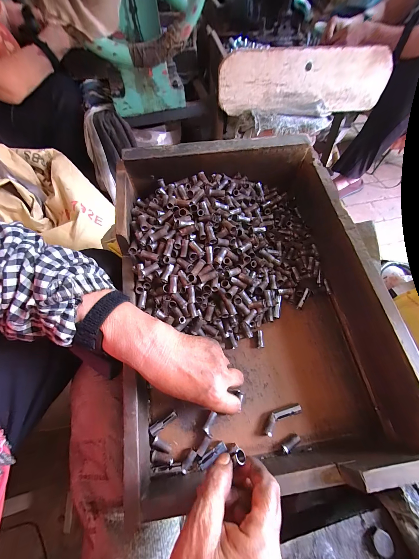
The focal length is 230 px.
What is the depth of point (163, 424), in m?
0.288
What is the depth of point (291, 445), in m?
0.280
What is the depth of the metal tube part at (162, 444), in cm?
28.2
